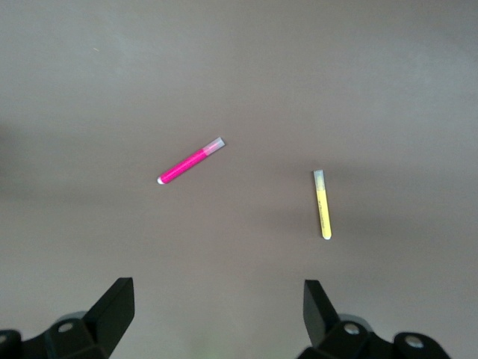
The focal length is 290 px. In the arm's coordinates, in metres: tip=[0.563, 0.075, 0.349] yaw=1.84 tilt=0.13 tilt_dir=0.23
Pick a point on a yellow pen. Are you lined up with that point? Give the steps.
Yellow pen: at (317, 173)
Spot straight below the gripper: (233, 165)
Offset right in the image ≈ 0.148 m
Offset up in the image ≈ -0.018 m
Image right, in the arm's axes = (cos(yaw), sin(yaw)) = (cos(1.84), sin(1.84)) = (-0.266, 0.964)
Image up, in the arm's axes = (-sin(yaw), cos(yaw)) = (-0.964, -0.266)
Move = offset right · image right + offset up · image up = 0.148 · (-0.266, 0.964) + (-0.018) · (-0.964, -0.266) = (-0.022, 0.147) m
Target = tip + move = (0.563, 0.075) + (-0.022, 0.147) = (0.541, 0.222) m
Length of the move = √((-0.022)² + 0.147²) = 0.149 m
Lined up (within 0.02 m)? 0.149 ≥ 0.02, so no
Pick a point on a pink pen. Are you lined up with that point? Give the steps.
Pink pen: at (198, 156)
Spot straight below the gripper: (233, 165)
Offset right in the image ≈ -0.060 m
Offset up in the image ≈ 0.016 m
Image right, in the arm's axes = (cos(yaw), sin(yaw)) = (cos(1.84), sin(1.84)) = (-0.266, 0.964)
Image up, in the arm's axes = (-sin(yaw), cos(yaw)) = (-0.964, -0.266)
Move = offset right · image right + offset up · image up = -0.060 · (-0.266, 0.964) + 0.016 · (-0.964, -0.266) = (0.001, -0.062) m
Target = tip + move = (0.563, 0.075) + (0.001, -0.062) = (0.564, 0.013) m
Length of the move = √(0.001² + (-0.062)²) = 0.062 m
Lined up (within 0.02 m)? 0.062 ≥ 0.02, so no
